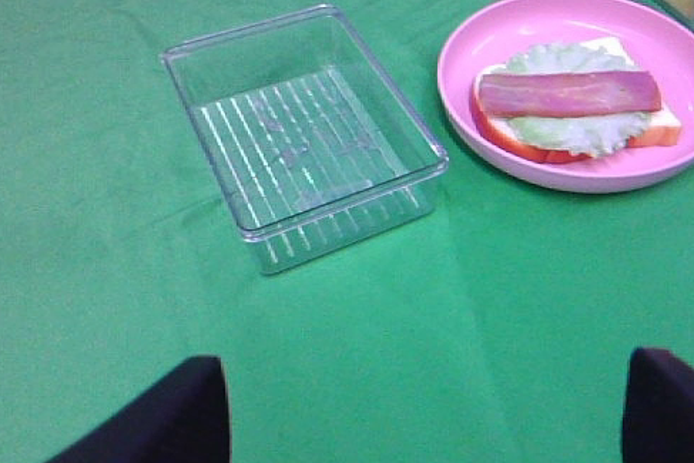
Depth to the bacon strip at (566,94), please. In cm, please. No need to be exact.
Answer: Approximately 50 centimeters.
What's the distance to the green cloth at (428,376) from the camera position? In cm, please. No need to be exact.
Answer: Approximately 39 centimeters.
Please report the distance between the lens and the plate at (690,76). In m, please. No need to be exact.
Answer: Approximately 0.54 meters.
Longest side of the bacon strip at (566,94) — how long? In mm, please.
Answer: Approximately 127 millimeters.
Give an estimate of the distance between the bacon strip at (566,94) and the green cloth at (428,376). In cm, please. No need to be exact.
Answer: Approximately 23 centimeters.
